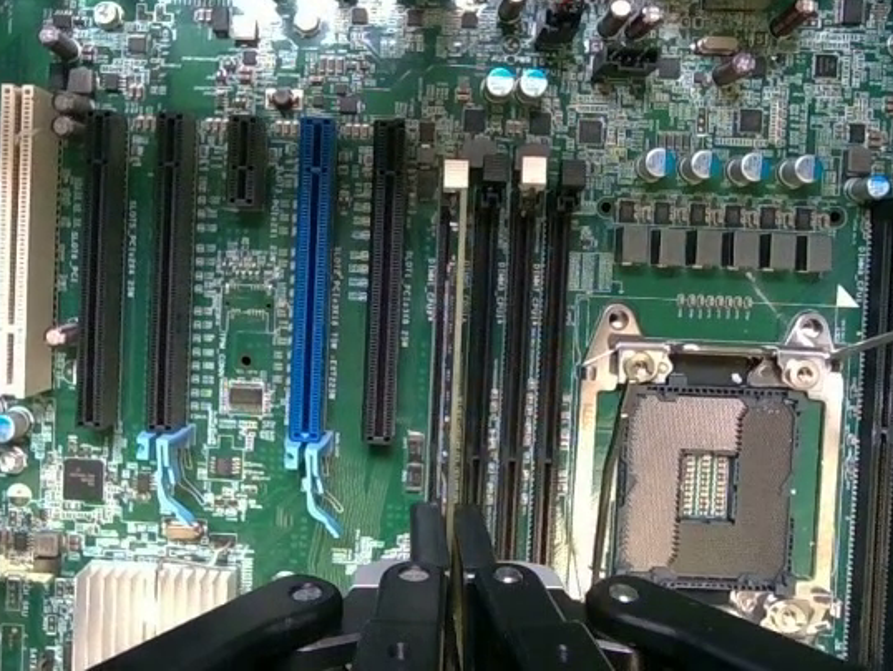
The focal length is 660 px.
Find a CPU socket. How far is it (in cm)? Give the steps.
Pixel: (704, 489)
Edge pixels: (572, 464), (839, 477)
Apparent span = sqrt((839 - 572)^2 + (477 - 464)^2) = 267 px
Real span ≈ 7.8 cm
Depth = focal length * real span / apparent span = 660 * 7.8 / 267 = 19.3 cm
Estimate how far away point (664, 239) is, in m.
0.183
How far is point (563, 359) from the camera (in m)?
0.189
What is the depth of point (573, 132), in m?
0.189
